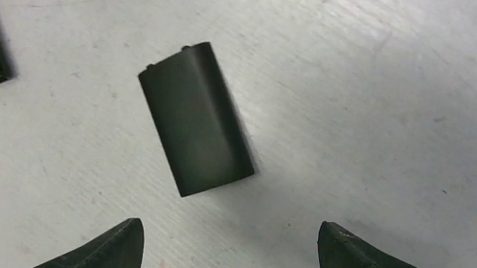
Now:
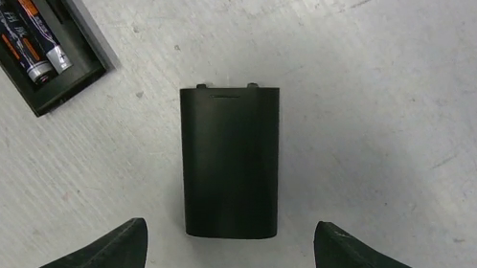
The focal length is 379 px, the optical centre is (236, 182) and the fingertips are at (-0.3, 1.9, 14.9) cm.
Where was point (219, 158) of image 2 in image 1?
[183, 120]
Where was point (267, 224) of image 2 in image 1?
[241, 163]
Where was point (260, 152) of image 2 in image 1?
[213, 102]
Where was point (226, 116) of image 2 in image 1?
[175, 81]
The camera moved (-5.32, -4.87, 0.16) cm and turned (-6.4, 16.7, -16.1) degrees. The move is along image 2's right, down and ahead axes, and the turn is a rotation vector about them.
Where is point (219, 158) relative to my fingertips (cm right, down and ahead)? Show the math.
Match in image 1: (183, 120)
Lens distortion: small
Corrected for the turn = (183, 120) rotated by (6.4, -16.7, 16.1) degrees = (89, 38)
Shift in x = 89 - 219 = -130 px
Pixels from centre = 89 - 236 = -147 px
Depth = (focal length * move right - pixels from centre * move ahead) / shift = (379 * (-5.32) - (-147) * 0.16) / (-130) = (-2016.28 - (-23.52)) / (-130) = -1992.76 / (-130) = 15.3 cm
Right of the camera = (x - centre x) * depth / focal length = (219 - 236) * 15.3 / 379 = -0.7 cm
Down from the camera = (y - centre y) * depth / focal length = (158 - 182) * 15.3 / 379 = -1.0 cm
Offset = (right, down, depth) - fingertips = (-0.7, -1.0, 15.3) - (-0.3, 1.9, 14.9) = (-0.4, -2.9, 0.4) cm
If I closed now, would that point be between the fingertips? no
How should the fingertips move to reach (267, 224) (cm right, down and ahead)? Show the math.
Match in image 1: (241, 163)
Lens distortion: small
Corrected for the turn = (241, 163) rotated by (6.4, -16.7, 16.1) degrees = (140, 105)
Shift in x = 140 - 267 = -127 px
Pixels from centre = 140 - 236 = -96 px
Depth = (focal length * move right - pixels from centre * move ahead) / shift = (379 * (-5.32) - (-96) * 0.16) / (-127) = (-2016.28 - (-15.36)) / (-127) = -2000.92 / (-127) = 15.8 cm
Right of the camera = (x - centre x) * depth / focal length = (267 - 236) * 15.8 / 379 = 1.3 cm
Down from the camera = (y - centre y) * depth / focal length = (224 - 182) * 15.8 / 379 = 1.8 cm
Offset = (right, down, depth) - fingertips = (1.3, 1.8, 15.8) - (-0.3, 1.9, 14.9) = (1.6, -0.1, 0.9) cm
If I closed now, would that point be between the fingertips? maybe
